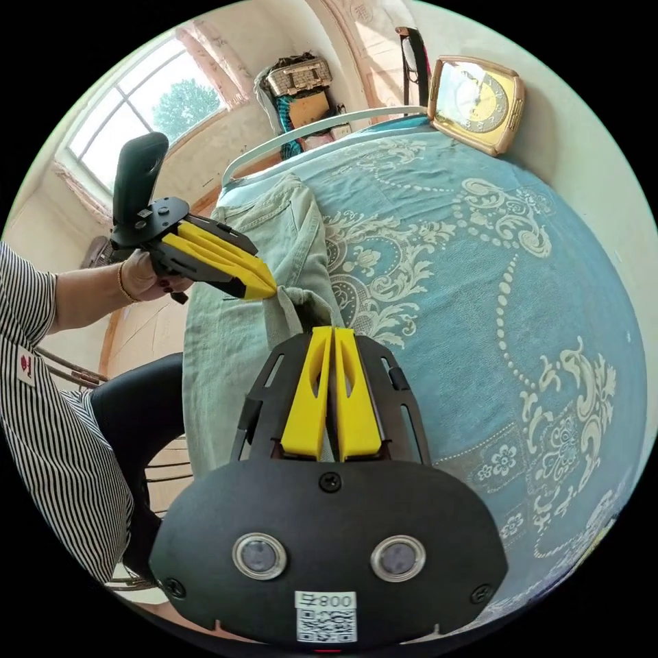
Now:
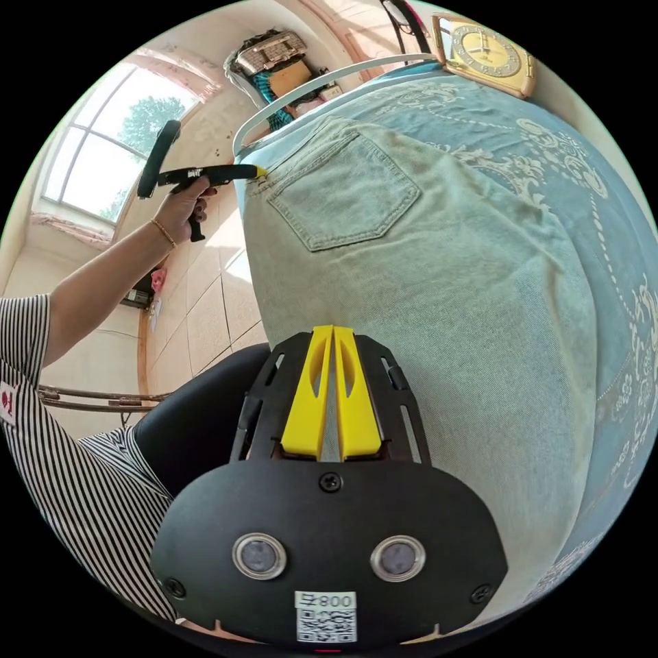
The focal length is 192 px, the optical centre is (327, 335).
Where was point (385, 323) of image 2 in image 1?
[244, 355]
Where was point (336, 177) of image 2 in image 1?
[261, 240]
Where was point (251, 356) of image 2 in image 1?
[178, 359]
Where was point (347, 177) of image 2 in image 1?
[268, 242]
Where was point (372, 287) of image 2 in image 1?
[245, 330]
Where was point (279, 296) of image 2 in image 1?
[199, 323]
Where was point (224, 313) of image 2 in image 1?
hidden
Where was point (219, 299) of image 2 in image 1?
hidden
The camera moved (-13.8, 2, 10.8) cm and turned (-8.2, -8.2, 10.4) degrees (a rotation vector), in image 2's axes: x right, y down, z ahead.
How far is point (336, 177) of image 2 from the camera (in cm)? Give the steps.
Match in image 1: (261, 240)
Lens distortion: too large to triangulate
Estimated depth ≈ 24.1 cm
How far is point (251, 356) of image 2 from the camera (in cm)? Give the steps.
Match in image 1: (178, 359)
Lens distortion: too large to triangulate
Estimated depth ≈ 26.7 cm
